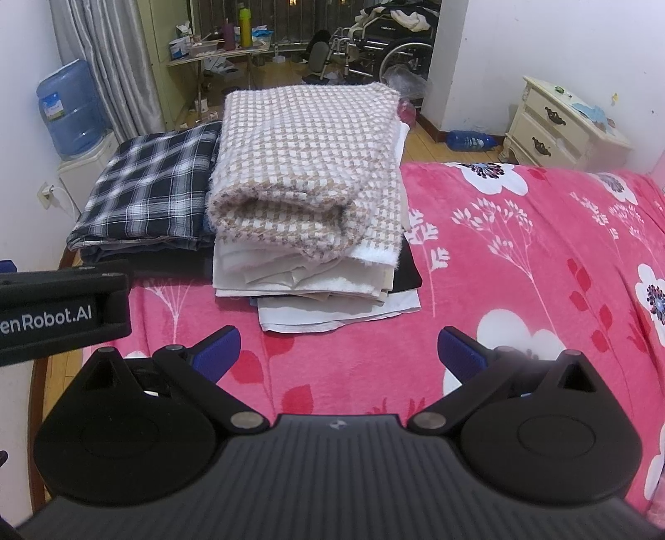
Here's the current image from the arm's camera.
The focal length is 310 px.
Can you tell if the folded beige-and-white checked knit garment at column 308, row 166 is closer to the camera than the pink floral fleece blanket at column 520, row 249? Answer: yes
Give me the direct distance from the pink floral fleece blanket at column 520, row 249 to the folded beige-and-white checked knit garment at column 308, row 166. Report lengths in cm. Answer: 44.1 centimeters
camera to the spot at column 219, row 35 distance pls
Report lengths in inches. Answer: 51.0 inches
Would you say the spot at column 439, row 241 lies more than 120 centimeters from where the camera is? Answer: no
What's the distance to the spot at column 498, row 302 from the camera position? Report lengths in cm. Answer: 44.6 centimeters
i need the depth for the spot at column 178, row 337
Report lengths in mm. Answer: 382 millimeters
